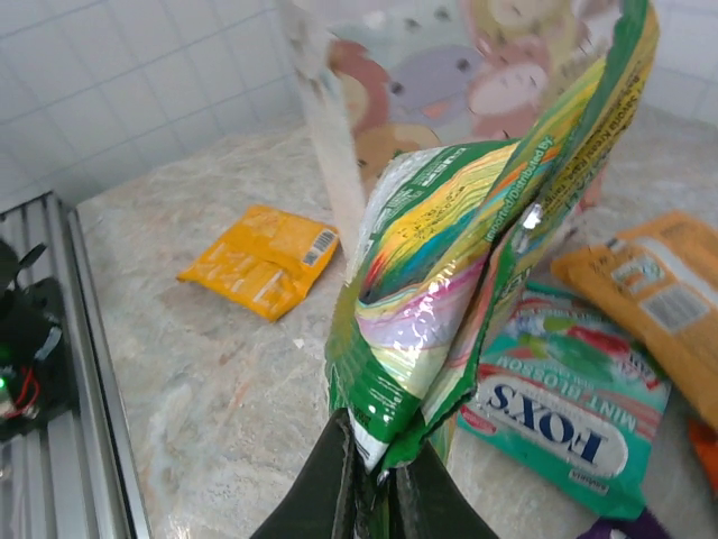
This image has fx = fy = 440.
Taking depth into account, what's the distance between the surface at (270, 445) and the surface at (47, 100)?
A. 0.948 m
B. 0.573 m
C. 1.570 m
B
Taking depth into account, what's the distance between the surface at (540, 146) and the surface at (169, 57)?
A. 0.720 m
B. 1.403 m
A
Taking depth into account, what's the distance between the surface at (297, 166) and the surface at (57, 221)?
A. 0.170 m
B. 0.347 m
B
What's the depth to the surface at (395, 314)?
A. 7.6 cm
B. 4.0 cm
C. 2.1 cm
A
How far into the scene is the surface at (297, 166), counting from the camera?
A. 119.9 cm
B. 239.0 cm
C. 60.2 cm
C
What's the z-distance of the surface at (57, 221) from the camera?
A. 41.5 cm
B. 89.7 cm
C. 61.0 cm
C
